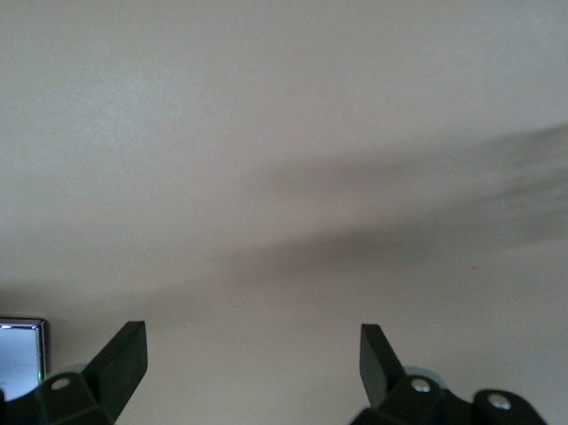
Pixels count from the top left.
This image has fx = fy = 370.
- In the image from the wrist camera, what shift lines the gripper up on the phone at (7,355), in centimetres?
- The offset is 23.9 centimetres to the left and 10.2 centimetres down.
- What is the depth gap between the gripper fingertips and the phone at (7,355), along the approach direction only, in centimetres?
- Estimated 16.0 centimetres.
